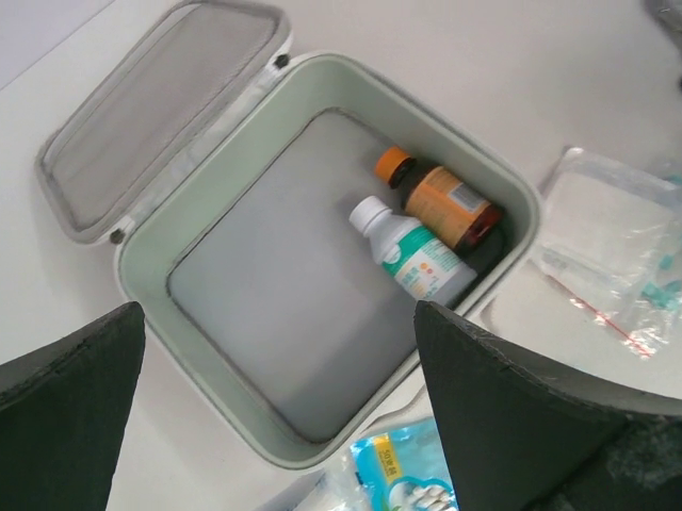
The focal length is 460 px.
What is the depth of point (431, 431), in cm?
34.0
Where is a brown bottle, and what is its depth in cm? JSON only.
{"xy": [443, 201], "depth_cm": 33.3}
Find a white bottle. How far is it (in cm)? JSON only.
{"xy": [411, 256], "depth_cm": 33.1}
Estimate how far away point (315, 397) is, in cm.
36.6
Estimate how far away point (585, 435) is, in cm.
6.5
